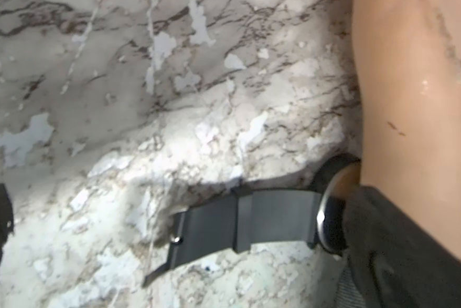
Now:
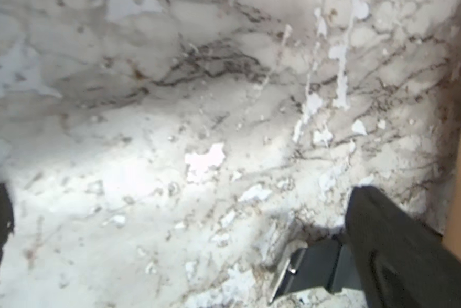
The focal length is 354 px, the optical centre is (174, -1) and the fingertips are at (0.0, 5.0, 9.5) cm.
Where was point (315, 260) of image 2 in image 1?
[208, 221]
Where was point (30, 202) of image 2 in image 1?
out of view
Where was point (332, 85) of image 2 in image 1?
[185, 20]
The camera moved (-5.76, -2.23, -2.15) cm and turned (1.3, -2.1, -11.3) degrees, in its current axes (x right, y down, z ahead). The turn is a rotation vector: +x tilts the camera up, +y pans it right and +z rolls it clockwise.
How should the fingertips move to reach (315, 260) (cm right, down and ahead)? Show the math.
Match in image 1: (208, 221)
Lens distortion: small
Corrected for the turn = (208, 221) rotated by (-1.3, 2.1, 11.3) degrees = (176, 236)
Shift in x = 176 - 315 = -139 px
Pixels from centre = 176 - 174 = 2 px
Depth = (focal length · move right - pixels from centre · move ahead) / shift = (354 · (-5.76) - 2 · (-2.15)) / (-139) = (-2039.04 - (-4.3)) / (-139) = -2034.74 / (-139) = 14.6 cm
Right of the camera ≈ 5.9 cm
Down from the camera ≈ 10.0 cm
Offset = (right, down, depth) - fingertips = (5.9, 10.0, 14.6) - (0.0, 5.0, 9.5) = (5.9, 5.0, 5.1) cm
Is that point where the fingertips would close? no
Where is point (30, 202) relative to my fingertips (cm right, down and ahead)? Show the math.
Match in image 1: out of view, so can't triangulate
Depth ≈ 10.6 cm
Right of the camera ≈ -4.3 cm
Down from the camera ≈ 5.7 cm
Offset = (right, down, depth) - fingertips = (-4.3, 5.7, 10.6) - (0.0, 5.0, 9.5) = (-4.3, 0.7, 1.1) cm
Is that point where the fingertips would close? maybe
